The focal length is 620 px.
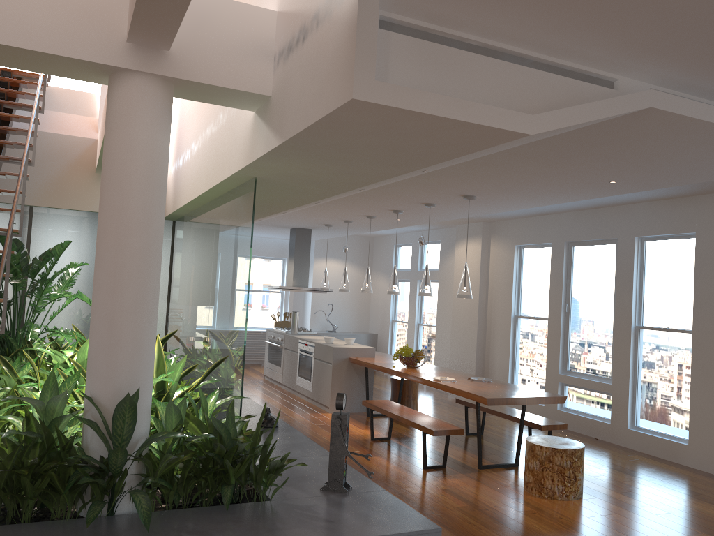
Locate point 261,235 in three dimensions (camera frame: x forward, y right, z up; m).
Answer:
(11.85, -1.82, 0.62)

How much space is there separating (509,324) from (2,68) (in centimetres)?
693

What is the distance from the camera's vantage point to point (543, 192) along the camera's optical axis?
5.59 m

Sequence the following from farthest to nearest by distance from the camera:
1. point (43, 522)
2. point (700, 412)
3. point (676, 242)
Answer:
point (676, 242) → point (700, 412) → point (43, 522)

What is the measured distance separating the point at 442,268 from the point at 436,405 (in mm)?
2594

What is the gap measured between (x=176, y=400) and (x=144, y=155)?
4.67 feet

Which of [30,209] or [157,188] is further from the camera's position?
[30,209]

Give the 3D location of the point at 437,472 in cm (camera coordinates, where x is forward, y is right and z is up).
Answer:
(543, 71, -179)

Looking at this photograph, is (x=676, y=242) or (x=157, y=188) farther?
(x=676, y=242)

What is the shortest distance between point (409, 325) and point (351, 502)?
26.1ft

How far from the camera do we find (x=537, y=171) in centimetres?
469

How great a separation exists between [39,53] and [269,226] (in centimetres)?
709

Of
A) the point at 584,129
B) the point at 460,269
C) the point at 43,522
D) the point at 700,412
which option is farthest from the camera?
the point at 460,269

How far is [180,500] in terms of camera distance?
3.37m

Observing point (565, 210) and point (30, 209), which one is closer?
point (30, 209)

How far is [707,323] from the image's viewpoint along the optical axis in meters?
6.05

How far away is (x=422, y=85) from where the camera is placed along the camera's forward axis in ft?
8.73

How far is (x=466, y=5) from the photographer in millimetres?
2496

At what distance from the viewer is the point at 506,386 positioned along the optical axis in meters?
6.03

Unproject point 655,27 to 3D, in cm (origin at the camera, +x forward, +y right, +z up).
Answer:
(260, 125, 101)

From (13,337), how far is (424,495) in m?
3.96

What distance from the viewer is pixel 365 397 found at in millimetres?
7975

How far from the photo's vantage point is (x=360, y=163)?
3.56m
